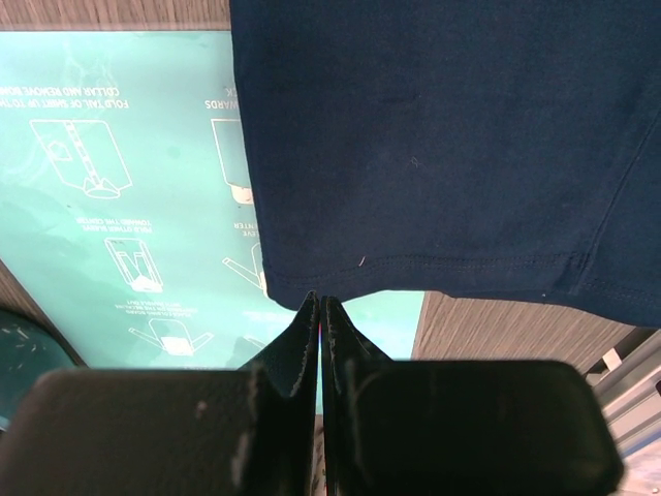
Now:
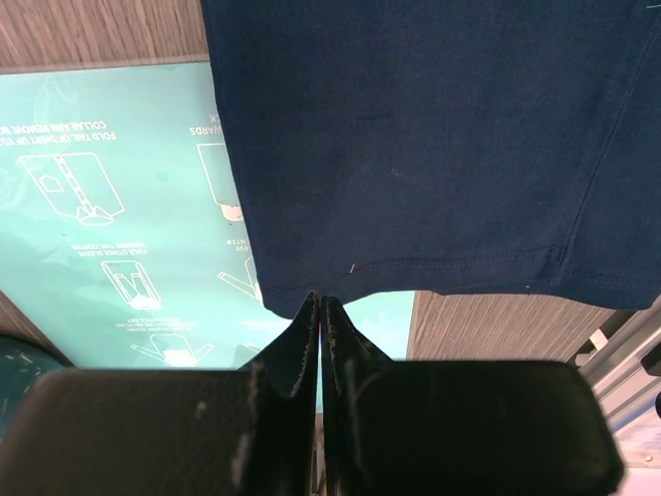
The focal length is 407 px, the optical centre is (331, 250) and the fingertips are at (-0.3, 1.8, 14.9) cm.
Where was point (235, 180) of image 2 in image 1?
[248, 159]
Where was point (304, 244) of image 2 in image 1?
[314, 231]
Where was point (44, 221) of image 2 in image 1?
[50, 191]
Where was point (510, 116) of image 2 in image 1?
[541, 108]
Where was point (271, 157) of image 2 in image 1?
[286, 135]
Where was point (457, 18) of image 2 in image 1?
out of view
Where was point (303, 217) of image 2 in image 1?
[315, 202]
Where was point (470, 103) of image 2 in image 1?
[499, 92]
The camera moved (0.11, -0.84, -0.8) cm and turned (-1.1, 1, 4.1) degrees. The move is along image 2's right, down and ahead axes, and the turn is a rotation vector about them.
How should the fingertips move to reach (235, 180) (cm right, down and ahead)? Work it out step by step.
Same point in image 1: (248, 159)
Lens distortion: small
Without the rotation = (248, 159) rotated by (1.1, -1, -4.1) degrees = (234, 157)
Parallax in y = 157 - 180 = -23 px
Pixels from centre = 157 - 250 = -93 px
Depth = (focal length × move down - pixels from centre × move ahead) / parallax = (407 × (-0.84) - (-93) × (-0.8)) / (-23) = (-341.88 - 74.4) / (-23) = -416.28 / (-23) = 18.1 cm
Right of the camera = (x - centre x) × depth / focal length = (235 - 331) × 18.1 / 407 = -4.3 cm
Down from the camera = (y - centre y) × depth / focal length = (180 - 250) × 18.1 / 407 = -3.1 cm
Offset = (right, down, depth) - fingertips = (-4.3, -3.1, 18.1) - (-0.3, 1.8, 14.9) = (-4.0, -4.9, 3.2) cm
Would the fingertips close on that exact spot? no
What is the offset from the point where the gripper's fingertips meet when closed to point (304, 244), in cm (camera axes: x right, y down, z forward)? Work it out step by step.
Same point in image 1: (314, 231)
Lens distortion: small
Without the rotation = (314, 231) rotated by (1.1, -1, -4.1) degrees = (305, 225)
Parallax in y = 225 - 244 = -19 px
Pixels from centre = 225 - 250 = -25 px
Depth = (focal length × move down - pixels from centre × move ahead) / parallax = (407 × (-0.84) - (-25) × (-0.8)) / (-19) = (-341.88 - 20) / (-19) = -361.88 / (-19) = 19.0 cm
Right of the camera = (x - centre x) × depth / focal length = (304 - 331) × 19.0 / 407 = -1.3 cm
Down from the camera = (y - centre y) × depth / focal length = (244 - 250) × 19.0 / 407 = -0.3 cm
Offset = (right, down, depth) - fingertips = (-1.3, -0.3, 19.0) - (-0.3, 1.8, 14.9) = (-1.0, -2.1, 4.1) cm
Would the fingertips close on that exact spot? no
